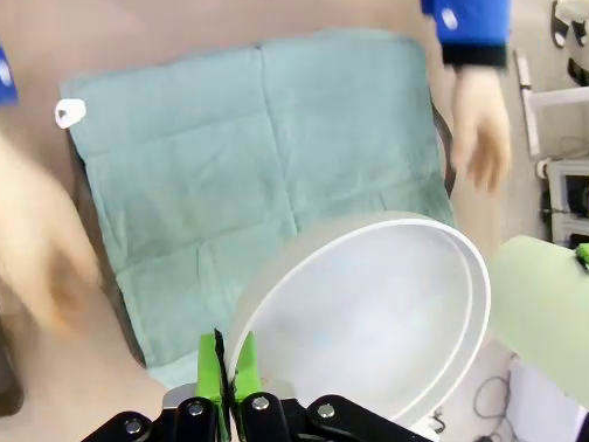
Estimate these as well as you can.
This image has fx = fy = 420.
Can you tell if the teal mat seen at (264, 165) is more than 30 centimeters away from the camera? Yes.
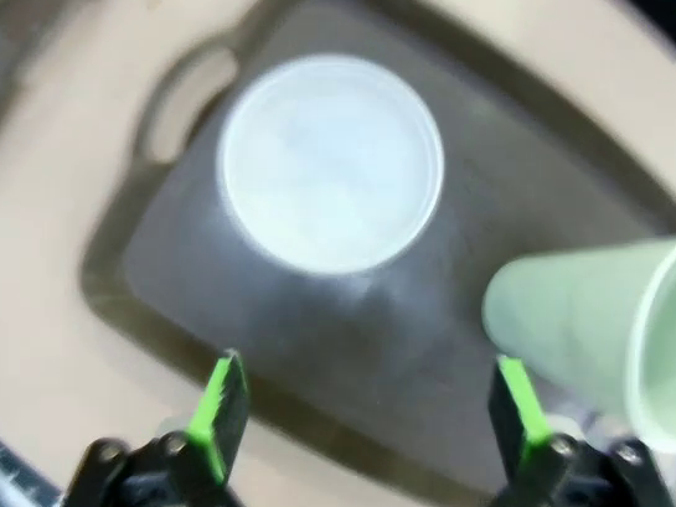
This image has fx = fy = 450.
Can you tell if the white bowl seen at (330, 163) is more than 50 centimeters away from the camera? No.
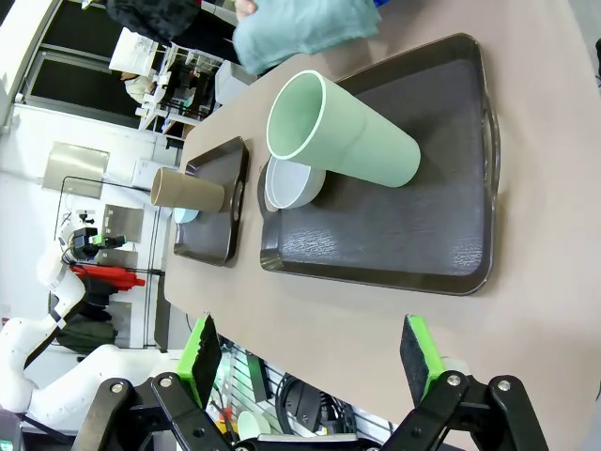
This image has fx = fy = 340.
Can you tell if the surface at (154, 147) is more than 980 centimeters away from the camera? No.
